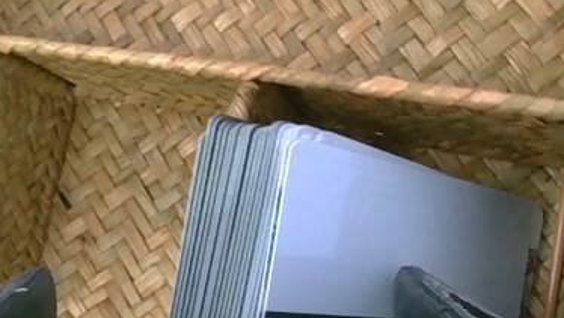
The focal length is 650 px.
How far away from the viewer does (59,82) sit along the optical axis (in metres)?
0.22

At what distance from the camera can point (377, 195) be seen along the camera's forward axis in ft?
0.48

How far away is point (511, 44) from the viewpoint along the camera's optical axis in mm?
201

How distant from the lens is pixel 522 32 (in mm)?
201

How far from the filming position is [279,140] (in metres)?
0.13

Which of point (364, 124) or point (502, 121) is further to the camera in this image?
point (364, 124)

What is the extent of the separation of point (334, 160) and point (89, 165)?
0.12m

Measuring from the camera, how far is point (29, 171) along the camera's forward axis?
216 millimetres

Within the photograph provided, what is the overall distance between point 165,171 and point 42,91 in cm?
4.8

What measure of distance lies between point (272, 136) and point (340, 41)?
89 mm

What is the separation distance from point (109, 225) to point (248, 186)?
0.10 meters

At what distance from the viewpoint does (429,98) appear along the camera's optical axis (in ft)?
0.49

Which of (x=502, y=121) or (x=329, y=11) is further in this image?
(x=329, y=11)

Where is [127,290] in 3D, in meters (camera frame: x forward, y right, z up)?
(0.217, -0.053, -0.045)

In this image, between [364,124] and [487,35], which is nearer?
[364,124]

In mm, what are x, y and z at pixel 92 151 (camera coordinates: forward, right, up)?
(230, -68, 3)

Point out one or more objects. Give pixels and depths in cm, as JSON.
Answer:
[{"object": "credit cards", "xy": [358, 264], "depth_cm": 14.3}]

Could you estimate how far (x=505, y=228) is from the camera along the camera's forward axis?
17.7cm
